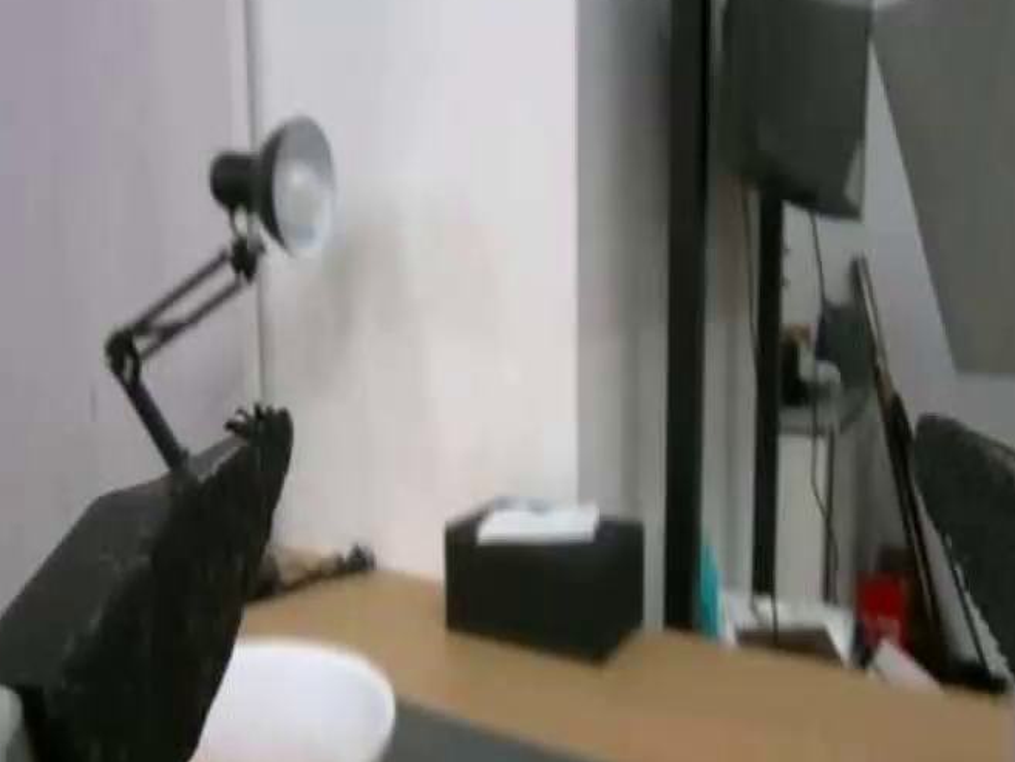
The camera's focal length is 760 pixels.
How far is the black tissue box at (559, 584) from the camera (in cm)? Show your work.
Actual size ≈ 22.4 cm
Opposite edges: (446, 574), (643, 593)
Size in pixels = √((643 − 446)² + (593 − 574)²) = 198 px
Distance = focal length × actual size ÷ size in pixels = 760 × 22.4 ÷ 198 = 86.0 cm
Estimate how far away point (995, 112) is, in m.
1.507
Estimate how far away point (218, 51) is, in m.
1.147
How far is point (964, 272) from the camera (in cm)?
176.4
